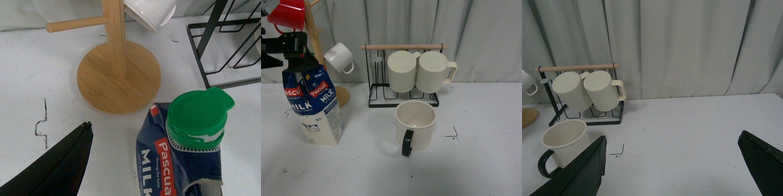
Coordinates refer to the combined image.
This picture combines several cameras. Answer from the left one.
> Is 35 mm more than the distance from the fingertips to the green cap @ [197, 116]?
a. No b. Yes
b
